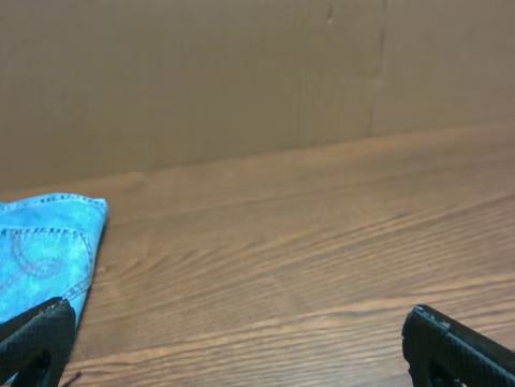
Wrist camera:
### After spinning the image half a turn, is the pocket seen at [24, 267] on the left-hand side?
no

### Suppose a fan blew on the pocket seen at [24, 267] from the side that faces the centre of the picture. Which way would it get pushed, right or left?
left

